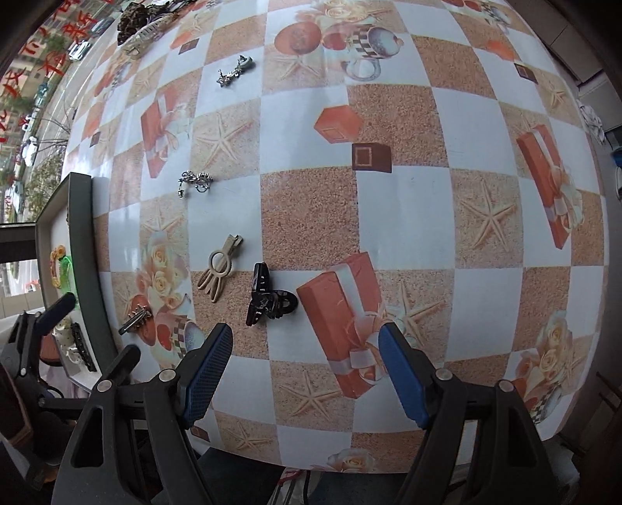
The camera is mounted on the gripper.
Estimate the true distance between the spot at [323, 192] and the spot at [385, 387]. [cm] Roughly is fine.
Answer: Around 14 cm
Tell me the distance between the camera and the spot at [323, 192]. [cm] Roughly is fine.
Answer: Around 15 cm
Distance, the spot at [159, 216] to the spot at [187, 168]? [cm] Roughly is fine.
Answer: Around 5 cm
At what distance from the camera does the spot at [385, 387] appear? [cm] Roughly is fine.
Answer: Around 15 cm
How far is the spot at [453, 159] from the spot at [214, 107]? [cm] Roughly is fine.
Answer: Around 19 cm
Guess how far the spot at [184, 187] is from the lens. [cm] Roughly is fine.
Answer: Around 17 cm
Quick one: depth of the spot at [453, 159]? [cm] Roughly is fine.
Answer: Around 12 cm
